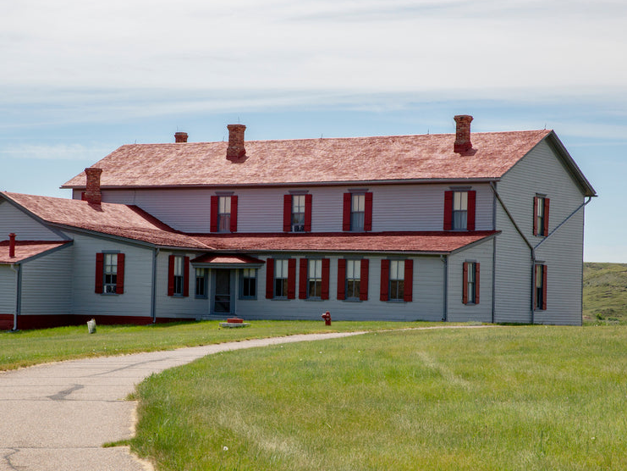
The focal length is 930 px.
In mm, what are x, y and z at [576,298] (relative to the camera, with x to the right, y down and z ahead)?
(13619, 3274, 48559)

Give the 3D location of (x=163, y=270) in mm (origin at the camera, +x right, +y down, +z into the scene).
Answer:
(-6625, 1552, 40650)

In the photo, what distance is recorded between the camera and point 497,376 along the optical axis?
52.9 feet

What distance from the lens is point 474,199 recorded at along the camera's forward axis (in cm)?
4205

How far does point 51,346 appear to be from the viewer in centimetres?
2669

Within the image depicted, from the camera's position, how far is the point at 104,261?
40.8m

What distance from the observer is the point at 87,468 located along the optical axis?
348 inches

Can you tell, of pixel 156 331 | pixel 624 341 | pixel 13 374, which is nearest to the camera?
pixel 13 374

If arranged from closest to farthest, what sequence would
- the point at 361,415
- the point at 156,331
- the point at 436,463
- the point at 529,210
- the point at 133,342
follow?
the point at 436,463
the point at 361,415
the point at 133,342
the point at 156,331
the point at 529,210

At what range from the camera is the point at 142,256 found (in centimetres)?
4009

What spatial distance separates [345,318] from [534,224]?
10.8 m

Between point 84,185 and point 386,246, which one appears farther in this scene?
point 84,185

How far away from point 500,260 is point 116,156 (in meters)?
23.8

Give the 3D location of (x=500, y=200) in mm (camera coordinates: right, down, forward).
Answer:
(8337, -1562, 41787)

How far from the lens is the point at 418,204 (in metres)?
43.3

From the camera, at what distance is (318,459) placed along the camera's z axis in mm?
9309

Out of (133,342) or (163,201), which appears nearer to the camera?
(133,342)

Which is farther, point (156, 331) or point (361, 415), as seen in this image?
point (156, 331)

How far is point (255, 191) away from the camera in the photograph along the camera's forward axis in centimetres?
4679

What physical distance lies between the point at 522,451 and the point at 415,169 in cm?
3423

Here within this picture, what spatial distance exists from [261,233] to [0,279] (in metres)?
13.0

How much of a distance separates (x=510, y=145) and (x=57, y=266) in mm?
21682

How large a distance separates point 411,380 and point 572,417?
398cm
